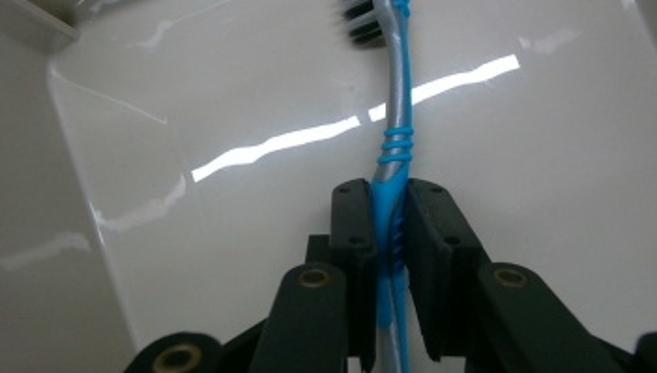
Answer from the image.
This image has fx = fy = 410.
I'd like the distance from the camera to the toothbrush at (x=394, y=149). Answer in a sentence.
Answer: I'd say 91 mm.
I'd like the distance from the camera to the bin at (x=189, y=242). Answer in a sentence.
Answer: I'd say 124 mm.
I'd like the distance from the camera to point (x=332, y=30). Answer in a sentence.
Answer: I'd say 123 mm.
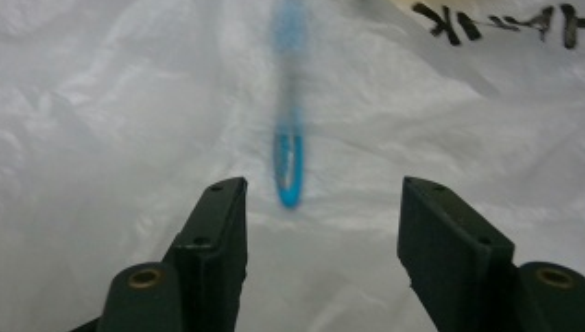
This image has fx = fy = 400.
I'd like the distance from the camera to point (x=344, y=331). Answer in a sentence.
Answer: I'd say 149 mm.
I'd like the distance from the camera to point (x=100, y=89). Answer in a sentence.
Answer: I'd say 205 mm.
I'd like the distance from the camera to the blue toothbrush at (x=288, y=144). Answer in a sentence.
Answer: I'd say 188 mm.
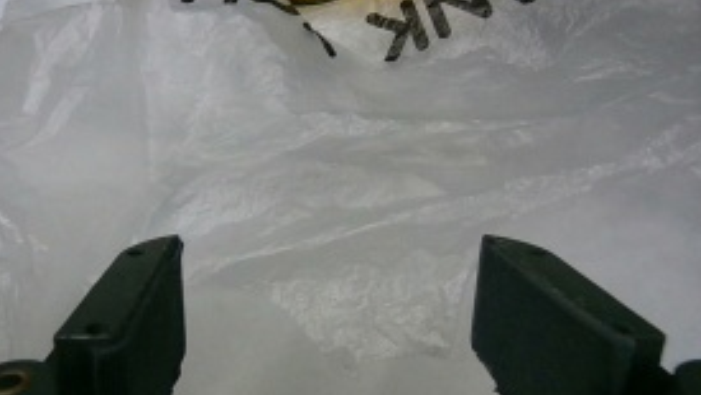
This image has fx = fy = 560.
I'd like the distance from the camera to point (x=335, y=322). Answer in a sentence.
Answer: I'd say 187 mm.
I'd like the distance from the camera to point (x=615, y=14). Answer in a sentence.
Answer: I'd say 269 mm.
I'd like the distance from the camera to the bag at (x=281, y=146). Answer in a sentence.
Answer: I'd say 234 mm.
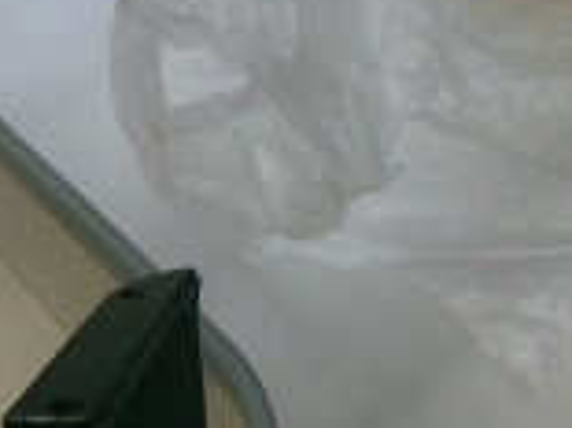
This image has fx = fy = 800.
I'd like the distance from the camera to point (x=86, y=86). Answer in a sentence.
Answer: I'd say 328 mm.
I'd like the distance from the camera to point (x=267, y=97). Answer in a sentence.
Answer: I'd say 170 mm.
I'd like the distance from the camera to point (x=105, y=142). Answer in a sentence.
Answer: I'd say 307 mm.
